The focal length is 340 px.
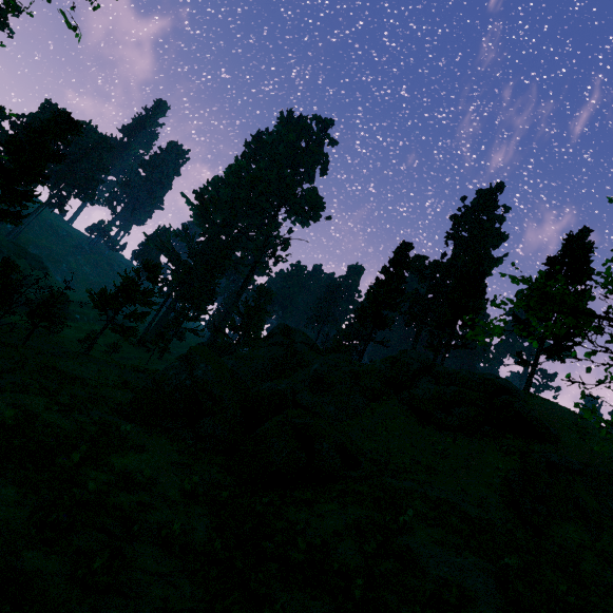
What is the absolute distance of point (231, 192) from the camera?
6777 centimetres

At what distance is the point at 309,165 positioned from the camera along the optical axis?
72385 millimetres

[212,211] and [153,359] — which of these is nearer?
[153,359]

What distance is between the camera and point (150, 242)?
70.5m

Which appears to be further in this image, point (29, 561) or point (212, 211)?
point (212, 211)

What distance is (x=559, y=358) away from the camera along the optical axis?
2729cm

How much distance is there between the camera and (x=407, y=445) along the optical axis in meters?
19.6

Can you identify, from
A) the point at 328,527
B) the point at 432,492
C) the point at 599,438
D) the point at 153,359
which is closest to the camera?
the point at 328,527

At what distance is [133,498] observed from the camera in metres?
9.13

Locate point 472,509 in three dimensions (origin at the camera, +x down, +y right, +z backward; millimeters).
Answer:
(8850, 7245, -14521)

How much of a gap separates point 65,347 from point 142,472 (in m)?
41.6

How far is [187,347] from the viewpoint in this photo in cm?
7696

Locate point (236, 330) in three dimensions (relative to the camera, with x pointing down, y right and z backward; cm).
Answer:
(385, -1116, -5408)

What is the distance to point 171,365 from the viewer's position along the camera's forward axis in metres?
19.3

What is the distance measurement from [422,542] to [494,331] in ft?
26.7

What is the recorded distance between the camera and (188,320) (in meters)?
60.4

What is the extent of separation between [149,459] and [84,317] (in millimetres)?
58937

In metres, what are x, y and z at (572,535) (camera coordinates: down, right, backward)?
(9.56, 11.12, -13.83)

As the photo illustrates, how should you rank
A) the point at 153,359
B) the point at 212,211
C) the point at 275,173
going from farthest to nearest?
the point at 212,211 > the point at 275,173 > the point at 153,359

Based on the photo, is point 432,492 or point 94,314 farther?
point 94,314

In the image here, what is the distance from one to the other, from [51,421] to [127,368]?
21.8 metres

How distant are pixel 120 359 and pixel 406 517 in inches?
1988

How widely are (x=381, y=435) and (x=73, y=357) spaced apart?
28186mm
